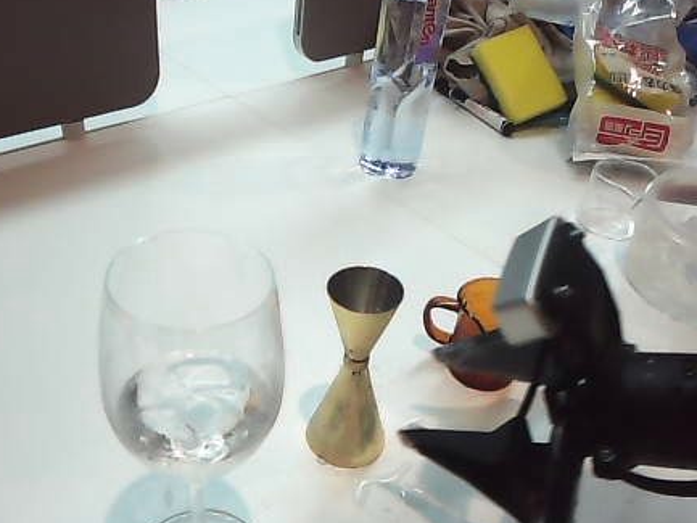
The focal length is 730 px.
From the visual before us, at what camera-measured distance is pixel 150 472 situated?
1.430 ft

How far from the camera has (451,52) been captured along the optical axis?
0.938 metres

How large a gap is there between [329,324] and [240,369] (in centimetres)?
30.0

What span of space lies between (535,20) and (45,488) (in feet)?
2.521

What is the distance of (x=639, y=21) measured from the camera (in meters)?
0.858

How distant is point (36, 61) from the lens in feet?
2.246

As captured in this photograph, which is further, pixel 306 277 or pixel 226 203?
pixel 226 203

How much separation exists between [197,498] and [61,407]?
160 mm

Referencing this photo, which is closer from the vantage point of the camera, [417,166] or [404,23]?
[404,23]

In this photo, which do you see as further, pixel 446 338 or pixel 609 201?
pixel 609 201

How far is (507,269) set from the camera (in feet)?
1.137

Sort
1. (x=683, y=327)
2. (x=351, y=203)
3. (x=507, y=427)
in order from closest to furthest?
(x=507, y=427) → (x=683, y=327) → (x=351, y=203)

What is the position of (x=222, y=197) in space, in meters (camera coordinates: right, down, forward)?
(-0.121, -0.062, 0.706)

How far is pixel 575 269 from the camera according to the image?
345mm

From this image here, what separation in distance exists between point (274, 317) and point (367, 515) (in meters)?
0.203

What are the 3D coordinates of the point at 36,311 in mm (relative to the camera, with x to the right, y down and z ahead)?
(-238, 38, 544)

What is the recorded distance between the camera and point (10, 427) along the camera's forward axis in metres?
0.452

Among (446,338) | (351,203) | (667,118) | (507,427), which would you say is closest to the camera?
(507,427)

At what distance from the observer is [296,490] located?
17.28 inches

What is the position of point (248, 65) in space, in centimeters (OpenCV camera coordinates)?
(-13.2, -25.7, 97.6)

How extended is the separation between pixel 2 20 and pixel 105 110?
142 mm

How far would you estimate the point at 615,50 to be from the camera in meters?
0.829

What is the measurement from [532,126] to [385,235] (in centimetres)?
32.0
